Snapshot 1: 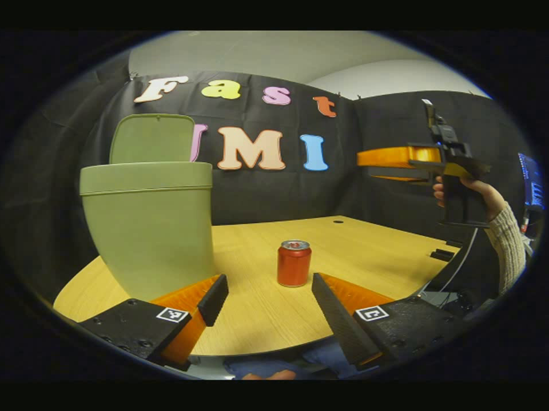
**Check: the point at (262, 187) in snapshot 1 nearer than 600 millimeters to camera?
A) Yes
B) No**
B

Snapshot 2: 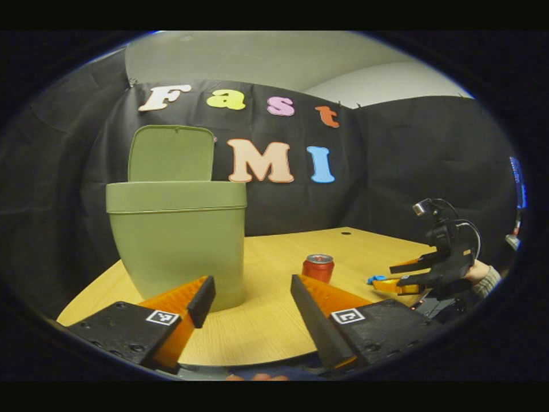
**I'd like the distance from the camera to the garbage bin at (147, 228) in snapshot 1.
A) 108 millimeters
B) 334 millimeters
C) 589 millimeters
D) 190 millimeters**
D

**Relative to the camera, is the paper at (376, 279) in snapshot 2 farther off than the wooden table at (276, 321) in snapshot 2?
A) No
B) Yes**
B

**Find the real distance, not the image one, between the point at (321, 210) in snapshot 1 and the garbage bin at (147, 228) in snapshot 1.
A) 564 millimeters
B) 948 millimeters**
B

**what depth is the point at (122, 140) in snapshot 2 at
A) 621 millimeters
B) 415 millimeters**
A

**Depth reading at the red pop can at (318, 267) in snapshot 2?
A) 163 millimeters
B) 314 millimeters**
B

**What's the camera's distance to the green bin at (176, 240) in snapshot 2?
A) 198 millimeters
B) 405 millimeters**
A

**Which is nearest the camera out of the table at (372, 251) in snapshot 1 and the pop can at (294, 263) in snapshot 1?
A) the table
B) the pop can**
B

